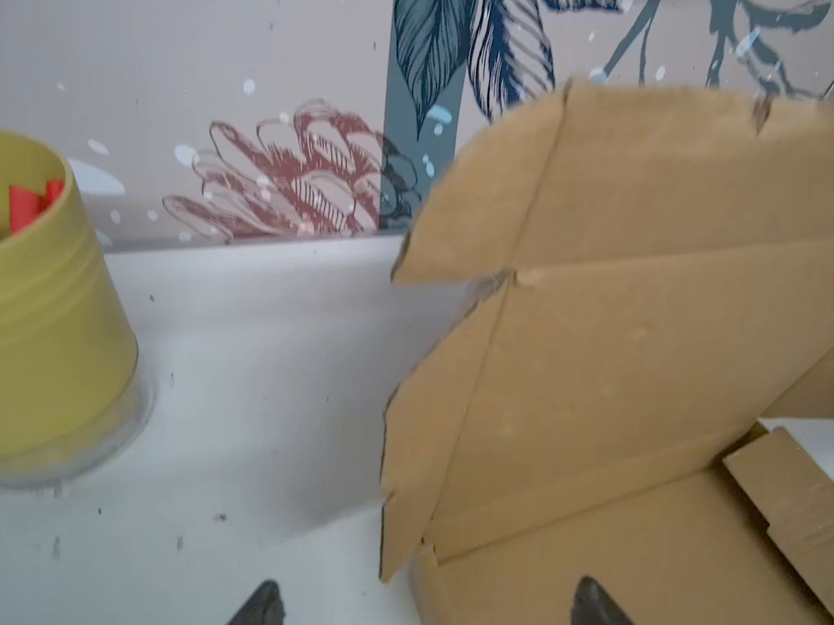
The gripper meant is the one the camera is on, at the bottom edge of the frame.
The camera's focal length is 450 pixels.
How should I move, left or right, to get my gripper in line with the plain brown cardboard box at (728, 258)? Use a full sentence.
With respect to the fingers, the plain brown cardboard box is located on the right.
how far ahead of the gripper tips is the plain brown cardboard box along its axis
Use a full sentence.
Moving straight along its axis, the tool tip reaches the level of the plain brown cardboard box after 3.6 inches.
Along the hand's up/down axis, how far is the plain brown cardboard box from the gripper's pointing line? Use a full sentence.
The up/down offset of the plain brown cardboard box from the tool axis, in the gripper frame, is 1.7 inches up.
